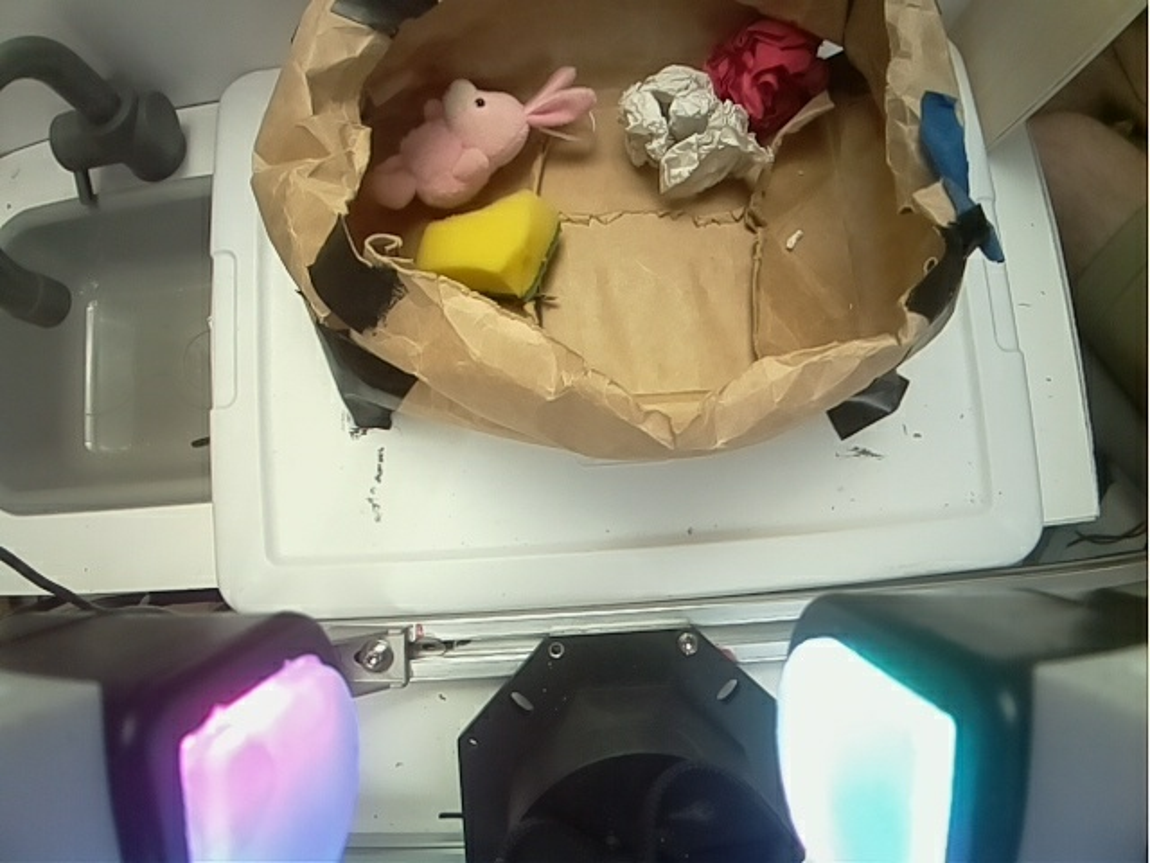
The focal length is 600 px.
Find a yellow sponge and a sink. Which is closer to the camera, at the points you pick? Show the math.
Yellow sponge: pixel (489, 245), depth ~ 25.1 cm
Sink: pixel (92, 380), depth ~ 30.3 cm
Compare the depths: 25.1 < 30.3
Answer: yellow sponge
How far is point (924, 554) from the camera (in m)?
0.267
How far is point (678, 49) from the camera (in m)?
0.286
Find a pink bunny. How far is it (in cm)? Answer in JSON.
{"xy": [466, 141], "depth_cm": 26.2}
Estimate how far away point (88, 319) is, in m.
0.306
